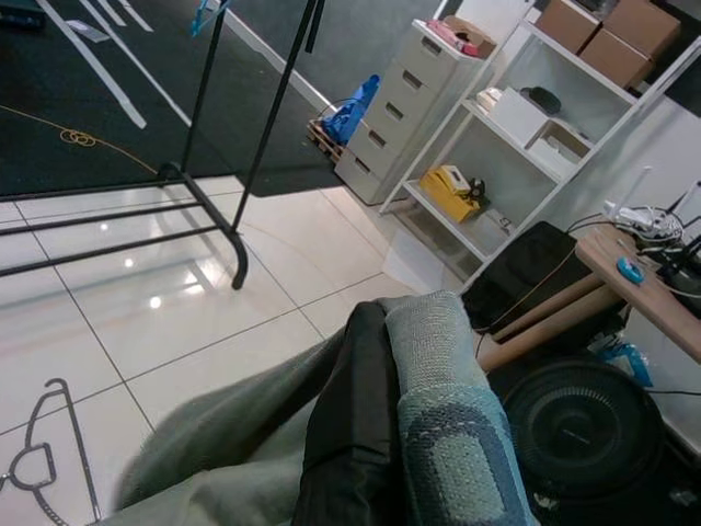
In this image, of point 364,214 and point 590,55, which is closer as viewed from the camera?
point 590,55

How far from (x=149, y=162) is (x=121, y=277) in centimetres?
48.0

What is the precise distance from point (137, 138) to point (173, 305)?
2.213ft

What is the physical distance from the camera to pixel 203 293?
122.3cm

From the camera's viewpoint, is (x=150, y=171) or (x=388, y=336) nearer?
(x=388, y=336)

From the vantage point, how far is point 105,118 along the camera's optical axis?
1465 mm

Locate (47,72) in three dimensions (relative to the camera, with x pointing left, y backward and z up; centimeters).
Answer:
(103.3, -147.1, 63.2)

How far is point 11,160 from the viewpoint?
1.182 m

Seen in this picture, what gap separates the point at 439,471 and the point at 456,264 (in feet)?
6.463

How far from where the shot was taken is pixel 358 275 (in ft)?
5.308

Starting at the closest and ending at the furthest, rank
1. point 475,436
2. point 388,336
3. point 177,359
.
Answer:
point 475,436 < point 388,336 < point 177,359

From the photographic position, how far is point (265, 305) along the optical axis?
1306 millimetres

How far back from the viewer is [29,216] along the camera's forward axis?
1109 mm

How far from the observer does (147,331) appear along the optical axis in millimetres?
1068

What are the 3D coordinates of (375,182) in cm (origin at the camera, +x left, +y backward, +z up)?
(-8.7, -192.3, 34.4)

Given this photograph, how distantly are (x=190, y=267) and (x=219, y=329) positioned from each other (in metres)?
0.213

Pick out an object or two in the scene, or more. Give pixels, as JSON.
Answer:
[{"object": "thin wire hanger", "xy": [44, 461]}]

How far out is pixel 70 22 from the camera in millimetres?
1722
